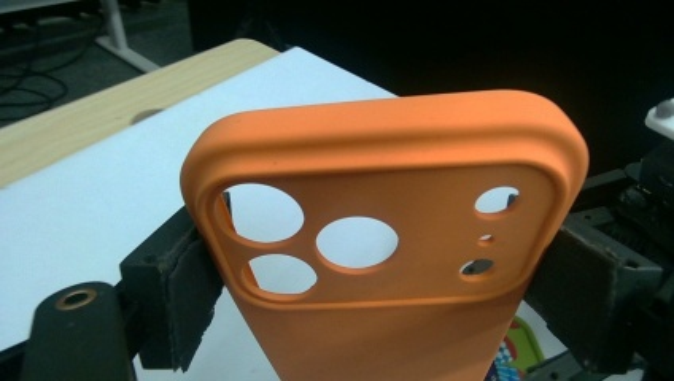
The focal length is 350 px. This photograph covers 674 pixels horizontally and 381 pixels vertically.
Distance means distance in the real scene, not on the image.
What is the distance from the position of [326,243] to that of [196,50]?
141.7 centimetres

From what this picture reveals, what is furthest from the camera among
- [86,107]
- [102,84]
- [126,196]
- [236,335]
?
[102,84]

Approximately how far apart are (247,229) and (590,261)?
0.256m

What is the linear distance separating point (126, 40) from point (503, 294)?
6.665ft

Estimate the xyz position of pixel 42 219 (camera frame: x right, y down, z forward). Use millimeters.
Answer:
(-221, 22, 256)

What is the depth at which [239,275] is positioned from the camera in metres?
0.080

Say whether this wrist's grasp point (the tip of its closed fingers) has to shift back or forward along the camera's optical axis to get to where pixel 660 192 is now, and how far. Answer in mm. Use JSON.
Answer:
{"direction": "forward", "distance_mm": 60}

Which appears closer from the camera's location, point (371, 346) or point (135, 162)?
point (371, 346)

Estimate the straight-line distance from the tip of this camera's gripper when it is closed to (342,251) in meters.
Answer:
0.189

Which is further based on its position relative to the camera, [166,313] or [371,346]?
[371,346]

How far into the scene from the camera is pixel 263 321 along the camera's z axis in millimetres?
92

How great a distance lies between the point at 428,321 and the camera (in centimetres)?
8.9

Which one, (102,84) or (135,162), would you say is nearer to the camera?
(135,162)

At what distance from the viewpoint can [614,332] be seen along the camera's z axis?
63 mm

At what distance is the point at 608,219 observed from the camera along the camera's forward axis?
0.588 feet

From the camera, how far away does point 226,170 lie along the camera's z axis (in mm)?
59

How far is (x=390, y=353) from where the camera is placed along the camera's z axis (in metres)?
0.102

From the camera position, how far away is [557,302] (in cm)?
7.4

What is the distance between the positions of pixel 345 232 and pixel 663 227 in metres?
0.208

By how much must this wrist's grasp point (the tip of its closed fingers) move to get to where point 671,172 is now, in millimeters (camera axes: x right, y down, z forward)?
(150, -11, 52)

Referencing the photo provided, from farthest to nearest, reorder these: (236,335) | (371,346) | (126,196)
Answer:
(126,196) → (236,335) → (371,346)

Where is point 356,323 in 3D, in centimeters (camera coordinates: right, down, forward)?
(0.5, 3.5, 9.1)

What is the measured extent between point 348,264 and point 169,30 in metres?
1.967

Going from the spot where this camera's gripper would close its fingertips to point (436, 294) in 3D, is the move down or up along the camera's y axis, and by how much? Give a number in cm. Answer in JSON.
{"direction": "down", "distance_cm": 2.3}

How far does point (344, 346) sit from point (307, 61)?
0.464 meters

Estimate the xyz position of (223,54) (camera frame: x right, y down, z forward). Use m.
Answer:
(-0.168, -0.202, 0.509)

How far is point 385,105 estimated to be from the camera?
61 mm
